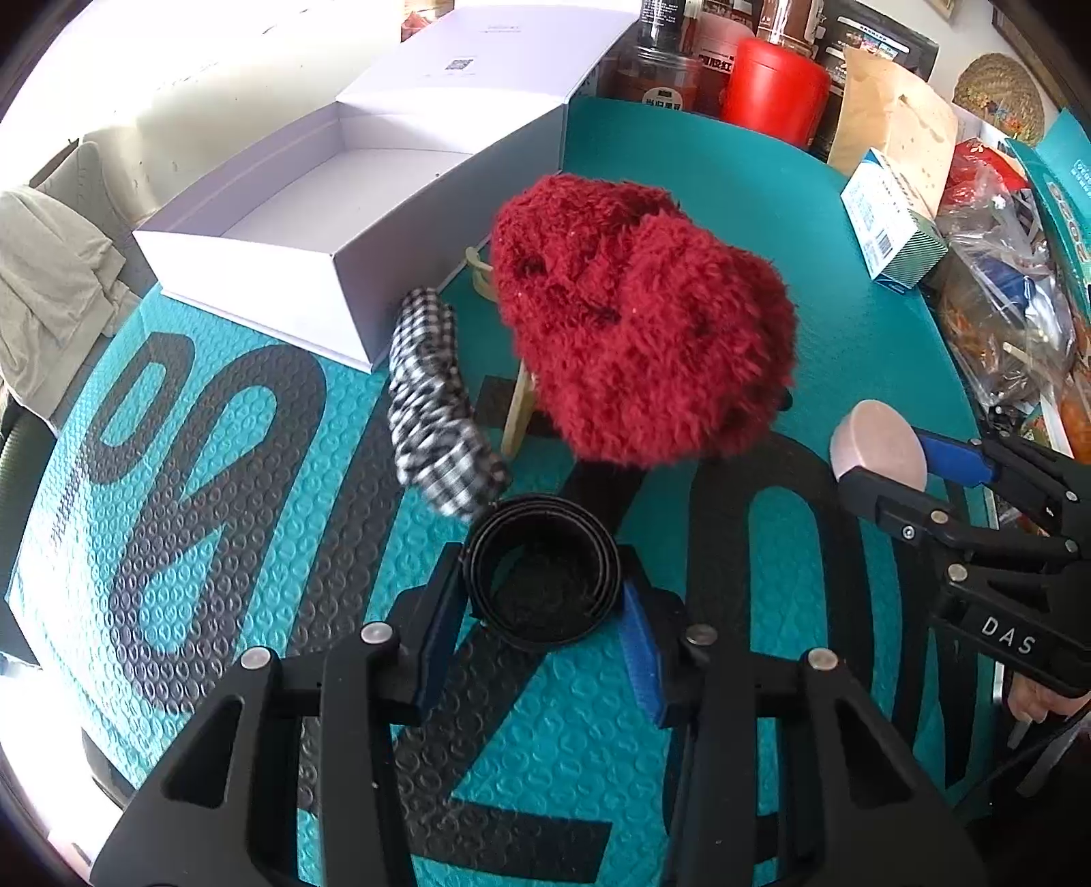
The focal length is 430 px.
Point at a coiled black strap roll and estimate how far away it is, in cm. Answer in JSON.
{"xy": [539, 559], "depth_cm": 14.2}
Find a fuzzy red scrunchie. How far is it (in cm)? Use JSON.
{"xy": [656, 333], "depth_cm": 9.5}
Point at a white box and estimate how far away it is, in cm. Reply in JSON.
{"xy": [464, 106], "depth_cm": 25.5}
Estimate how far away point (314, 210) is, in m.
0.248
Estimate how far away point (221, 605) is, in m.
0.122
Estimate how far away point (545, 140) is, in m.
0.236
